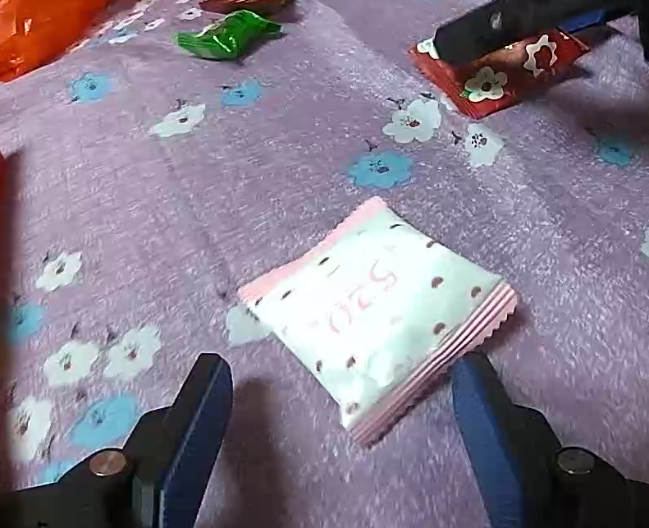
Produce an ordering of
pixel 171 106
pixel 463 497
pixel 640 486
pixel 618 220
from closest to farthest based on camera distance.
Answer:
pixel 640 486
pixel 463 497
pixel 618 220
pixel 171 106

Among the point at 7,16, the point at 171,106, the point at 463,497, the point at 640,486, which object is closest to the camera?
the point at 640,486

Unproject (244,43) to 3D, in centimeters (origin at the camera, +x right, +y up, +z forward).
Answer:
(-4.4, 11.8, 25.2)

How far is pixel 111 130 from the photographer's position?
0.233 metres

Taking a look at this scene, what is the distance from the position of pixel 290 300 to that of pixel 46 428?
8.7 cm

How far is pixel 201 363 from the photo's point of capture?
0.115 meters

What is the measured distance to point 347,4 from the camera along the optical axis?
0.279m

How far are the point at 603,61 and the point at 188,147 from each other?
202 mm

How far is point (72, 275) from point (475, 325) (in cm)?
14.3

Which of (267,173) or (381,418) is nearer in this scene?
(381,418)

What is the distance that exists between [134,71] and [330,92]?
12.9cm

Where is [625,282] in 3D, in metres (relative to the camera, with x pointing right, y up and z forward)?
(0.090, -0.007, 0.133)

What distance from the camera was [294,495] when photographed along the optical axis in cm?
11.2

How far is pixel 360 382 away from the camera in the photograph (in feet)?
0.409

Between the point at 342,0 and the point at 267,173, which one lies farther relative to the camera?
the point at 342,0

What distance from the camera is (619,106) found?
18.6 centimetres

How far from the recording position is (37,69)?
308mm

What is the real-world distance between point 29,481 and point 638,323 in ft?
0.594

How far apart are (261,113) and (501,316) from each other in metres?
0.143

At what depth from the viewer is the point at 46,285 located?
17.4 centimetres

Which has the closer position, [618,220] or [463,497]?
[463,497]

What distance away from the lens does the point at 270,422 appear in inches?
4.97

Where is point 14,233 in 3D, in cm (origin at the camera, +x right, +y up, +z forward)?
(-13.9, 1.2, 19.7)
